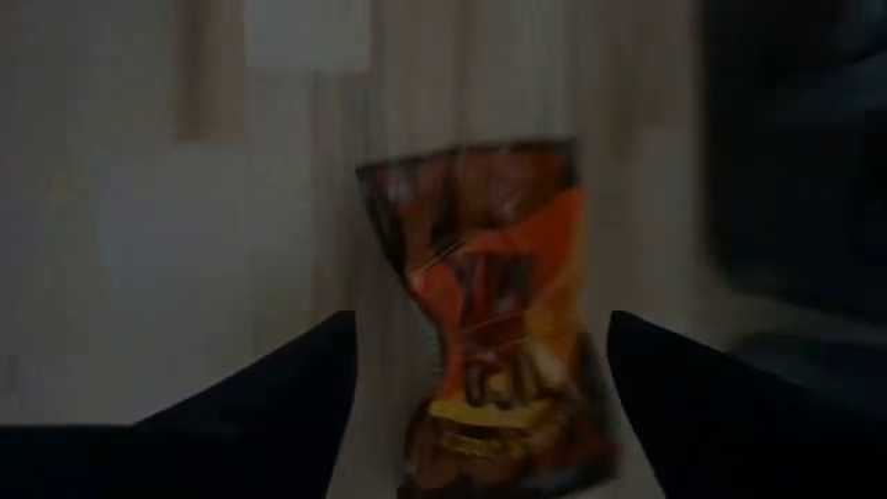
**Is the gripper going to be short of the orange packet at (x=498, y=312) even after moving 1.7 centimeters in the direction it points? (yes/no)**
Yes

